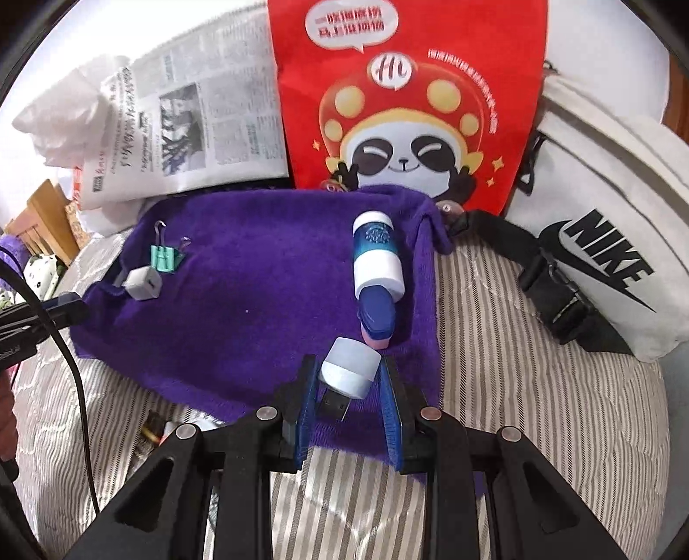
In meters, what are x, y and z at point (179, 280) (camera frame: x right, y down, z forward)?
(-0.166, -0.001, 0.233)

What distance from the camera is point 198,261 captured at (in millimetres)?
248

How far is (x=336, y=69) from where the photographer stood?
174 millimetres

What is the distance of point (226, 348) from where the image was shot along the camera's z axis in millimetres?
187

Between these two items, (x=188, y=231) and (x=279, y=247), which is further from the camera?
(x=188, y=231)

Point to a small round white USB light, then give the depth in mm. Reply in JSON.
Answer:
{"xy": [350, 368], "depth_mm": 105}

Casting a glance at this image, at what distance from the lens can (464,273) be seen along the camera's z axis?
0.745 ft

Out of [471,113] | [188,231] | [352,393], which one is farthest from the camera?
[188,231]

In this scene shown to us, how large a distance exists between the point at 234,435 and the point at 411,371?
11.5 centimetres

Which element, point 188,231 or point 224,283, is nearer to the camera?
point 224,283

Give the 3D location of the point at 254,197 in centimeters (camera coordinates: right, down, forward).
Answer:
(-9.4, -8.8, 26.3)

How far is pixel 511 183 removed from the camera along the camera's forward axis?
21.2 centimetres

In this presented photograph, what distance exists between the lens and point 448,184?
233 millimetres

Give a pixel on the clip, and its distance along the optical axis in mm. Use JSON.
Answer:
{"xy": [167, 256], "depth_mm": 237}

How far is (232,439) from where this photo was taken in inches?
2.41

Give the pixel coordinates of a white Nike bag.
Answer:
(605, 241)

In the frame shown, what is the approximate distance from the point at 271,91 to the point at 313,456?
0.973 ft

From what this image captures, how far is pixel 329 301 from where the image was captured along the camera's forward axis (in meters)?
0.21

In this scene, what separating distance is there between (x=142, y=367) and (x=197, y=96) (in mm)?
270

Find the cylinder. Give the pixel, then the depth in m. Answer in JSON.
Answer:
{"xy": [378, 259], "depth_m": 0.188}

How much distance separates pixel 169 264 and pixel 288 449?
24.9 centimetres
